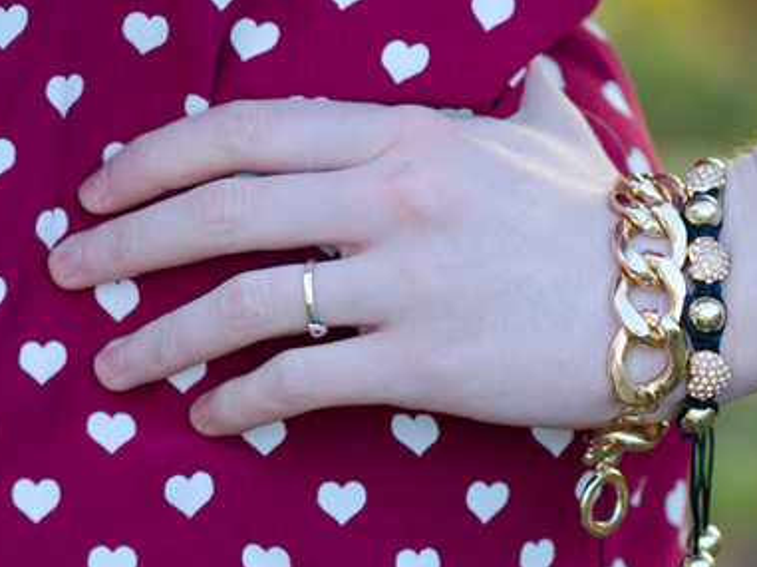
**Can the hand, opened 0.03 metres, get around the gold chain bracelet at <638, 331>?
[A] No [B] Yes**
B

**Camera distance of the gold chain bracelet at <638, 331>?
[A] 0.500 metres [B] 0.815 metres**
A

